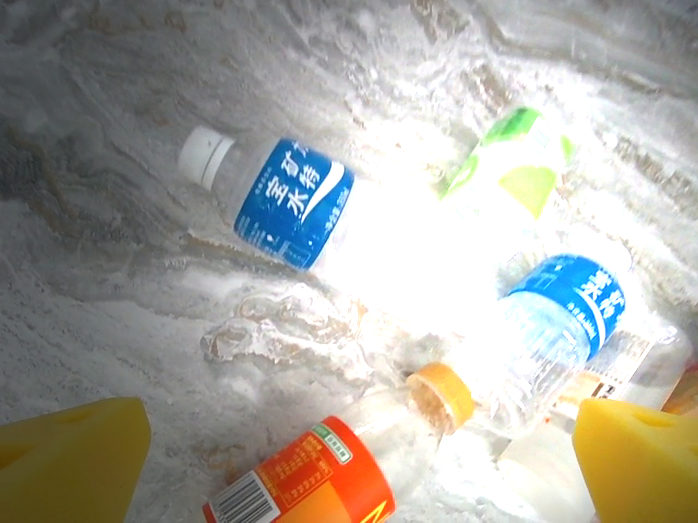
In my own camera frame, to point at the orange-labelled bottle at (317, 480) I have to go down.
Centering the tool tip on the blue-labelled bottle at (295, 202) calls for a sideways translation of 3.3 cm left.
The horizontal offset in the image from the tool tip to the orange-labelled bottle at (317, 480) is 1.9 cm left.
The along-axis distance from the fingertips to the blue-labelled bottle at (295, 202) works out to 13.9 cm.
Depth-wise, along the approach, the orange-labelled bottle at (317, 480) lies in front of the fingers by 6.4 cm.
